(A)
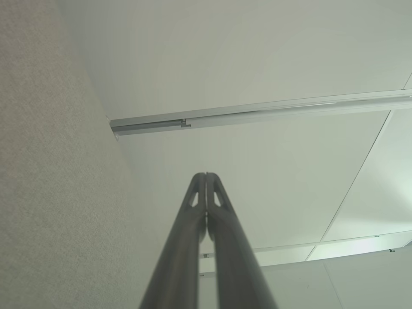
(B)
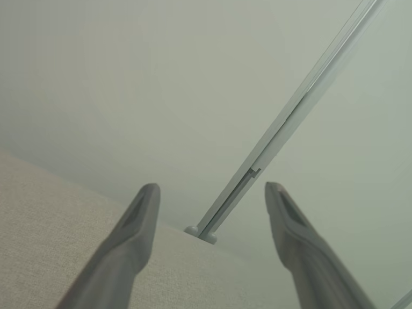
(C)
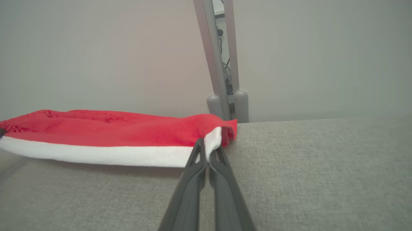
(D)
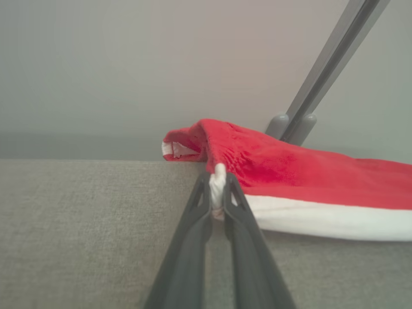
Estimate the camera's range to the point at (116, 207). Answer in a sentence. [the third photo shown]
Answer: The point at (116, 207) has a depth from the camera of 0.141 m.
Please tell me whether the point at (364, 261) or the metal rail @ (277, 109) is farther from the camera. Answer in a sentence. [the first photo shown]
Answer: Given the point at (364, 261) and the metal rail @ (277, 109), the farther one from the lens is the point at (364, 261).
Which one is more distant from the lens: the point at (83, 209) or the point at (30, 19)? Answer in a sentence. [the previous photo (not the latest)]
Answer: Between the point at (30, 19) and the point at (83, 209), the one that lies farther from the camera is the point at (30, 19).
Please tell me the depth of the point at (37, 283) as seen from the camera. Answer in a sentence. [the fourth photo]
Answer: The point at (37, 283) has a depth from the camera of 0.097 m.
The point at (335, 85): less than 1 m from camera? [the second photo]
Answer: yep
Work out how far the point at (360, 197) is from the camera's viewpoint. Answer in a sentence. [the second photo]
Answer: Seen from the camera, the point at (360, 197) lies at a depth of 0.852 m.
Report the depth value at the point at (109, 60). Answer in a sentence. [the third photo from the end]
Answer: Judging by eye, the point at (109, 60) is 0.609 m from the camera.
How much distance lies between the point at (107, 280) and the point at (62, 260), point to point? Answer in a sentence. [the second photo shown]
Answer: The Euclidean distance from the point at (107, 280) to the point at (62, 260) measures 0.266 m.
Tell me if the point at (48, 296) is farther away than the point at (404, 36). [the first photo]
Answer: nope
